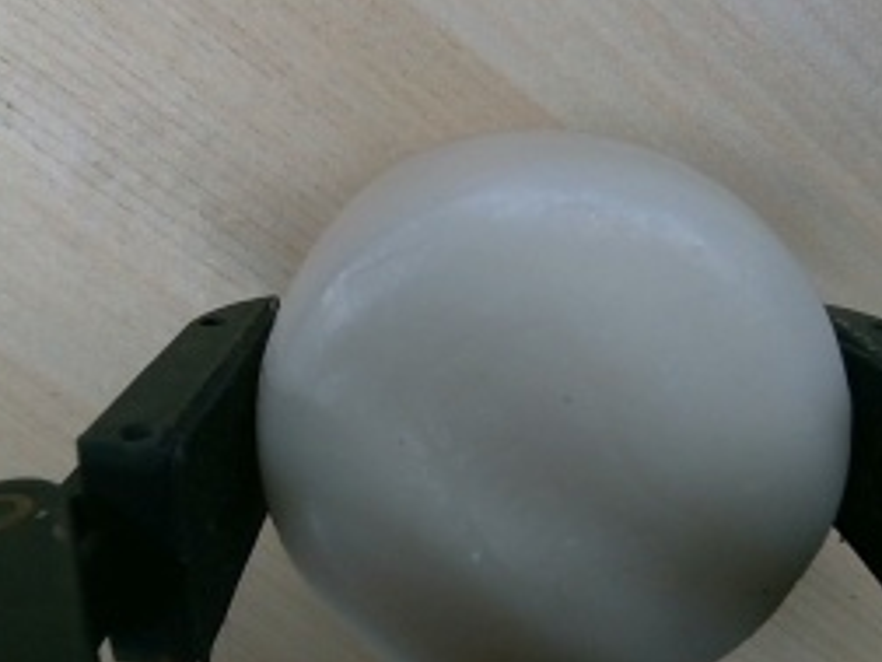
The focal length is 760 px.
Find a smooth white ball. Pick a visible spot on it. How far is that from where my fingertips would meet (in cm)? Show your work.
Where the fingertips would meet: at (528, 345), depth ≈ 11.2 cm
Smooth white ball: at (554, 404), depth ≈ 7.4 cm
Forward = object depth − fingertip depth = 7.4 − 11.2 = -3.8 cm
Right of the fingertips ≈ 0.0 cm
Down from the fingertips ≈ 0.4 cm
Straight-line distance = √(forward² + right² + down²) = √((-3.8)² + 0.0² + 0.4²) = 3.8 cm
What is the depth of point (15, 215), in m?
0.12
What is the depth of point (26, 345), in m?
0.12
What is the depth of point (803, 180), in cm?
11.4
